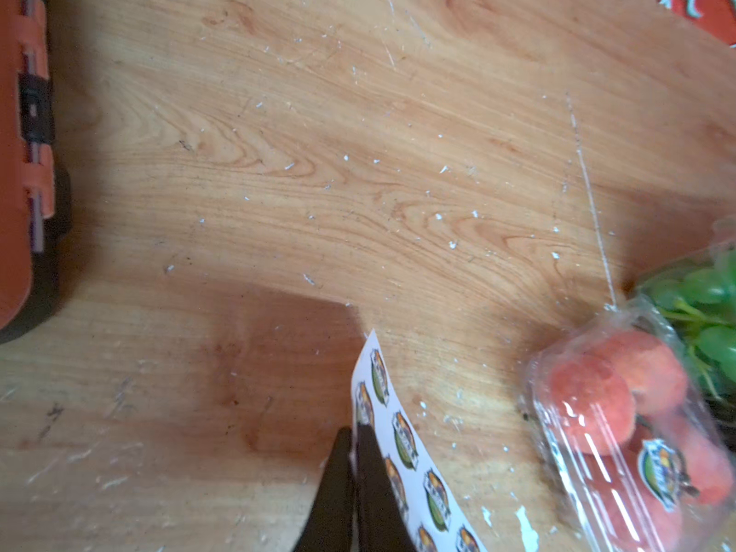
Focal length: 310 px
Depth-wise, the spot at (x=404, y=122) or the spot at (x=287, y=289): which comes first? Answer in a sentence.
The spot at (x=287, y=289) is closer to the camera.
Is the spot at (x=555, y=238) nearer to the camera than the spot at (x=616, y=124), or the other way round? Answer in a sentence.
Pretty sure it's the spot at (x=555, y=238).
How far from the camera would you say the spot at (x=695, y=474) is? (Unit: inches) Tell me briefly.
Maybe 6.1 inches.
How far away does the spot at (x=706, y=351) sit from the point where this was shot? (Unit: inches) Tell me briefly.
7.5 inches from the camera.
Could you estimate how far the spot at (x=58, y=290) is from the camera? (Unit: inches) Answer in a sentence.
It's about 4.4 inches away.
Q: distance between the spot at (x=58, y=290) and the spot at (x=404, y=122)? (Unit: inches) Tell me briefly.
Roughly 7.5 inches.
